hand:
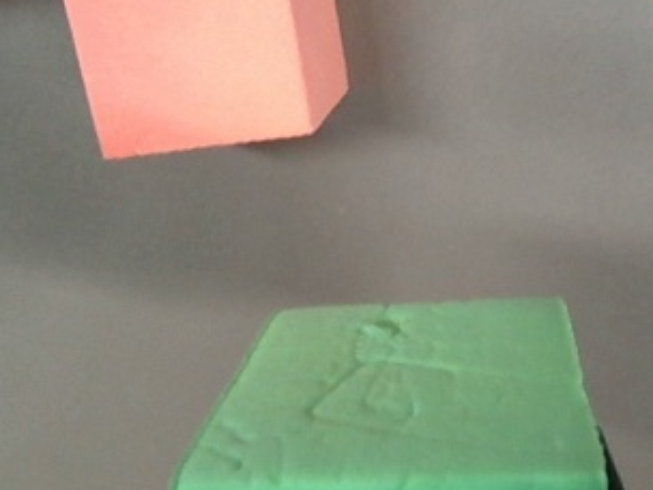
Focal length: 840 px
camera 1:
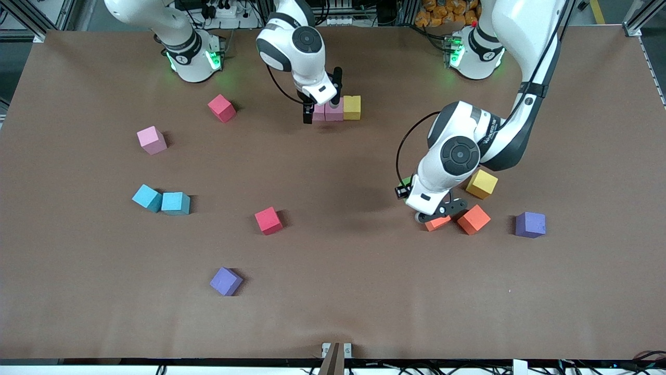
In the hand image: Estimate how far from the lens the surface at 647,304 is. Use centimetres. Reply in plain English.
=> The distance from the camera to the surface at 647,304 is 28.5 cm.
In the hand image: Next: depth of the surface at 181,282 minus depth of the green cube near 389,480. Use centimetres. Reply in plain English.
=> The distance from the camera to the surface at 181,282 exceeds that to the green cube near 389,480 by 20.7 cm.
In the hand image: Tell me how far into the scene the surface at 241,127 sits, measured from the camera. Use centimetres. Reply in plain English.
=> The distance from the camera to the surface at 241,127 comes out to 22.8 cm.
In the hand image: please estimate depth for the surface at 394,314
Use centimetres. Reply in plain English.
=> As far as I can tell, the surface at 394,314 is 15.9 cm from the camera.
